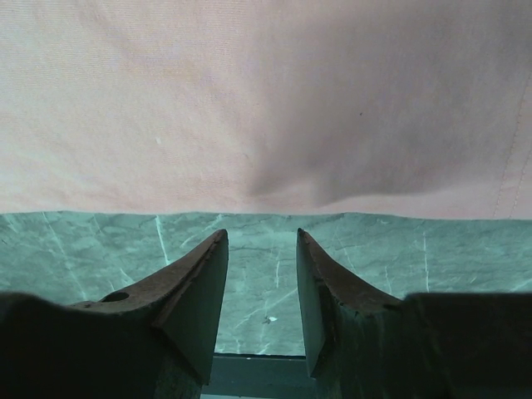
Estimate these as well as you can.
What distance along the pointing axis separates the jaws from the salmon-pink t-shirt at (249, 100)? 3cm
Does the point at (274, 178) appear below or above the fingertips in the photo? above
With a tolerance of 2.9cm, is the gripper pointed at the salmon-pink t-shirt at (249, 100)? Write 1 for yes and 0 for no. 0
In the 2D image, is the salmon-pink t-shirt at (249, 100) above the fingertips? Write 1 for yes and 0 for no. 1
